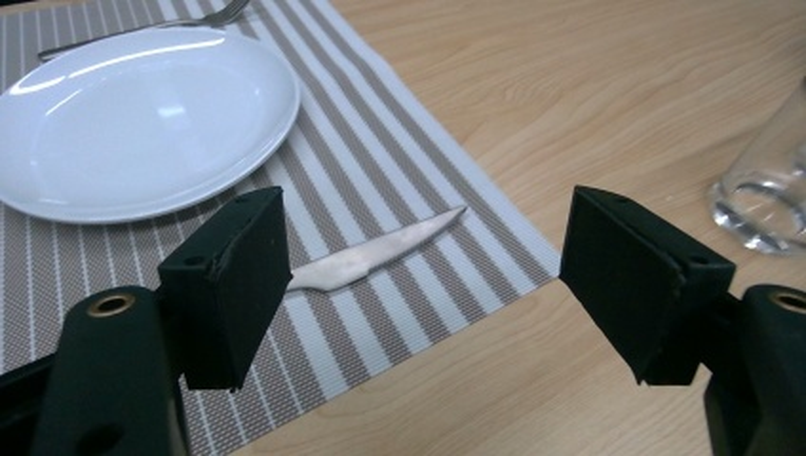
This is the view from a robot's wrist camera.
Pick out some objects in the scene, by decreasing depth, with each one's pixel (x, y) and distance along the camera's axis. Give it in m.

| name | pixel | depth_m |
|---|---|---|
| white plate | [143, 124] | 0.288 |
| striped placemat | [362, 160] | 0.280 |
| clear drinking glass | [761, 198] | 0.243 |
| silver knife | [350, 265] | 0.225 |

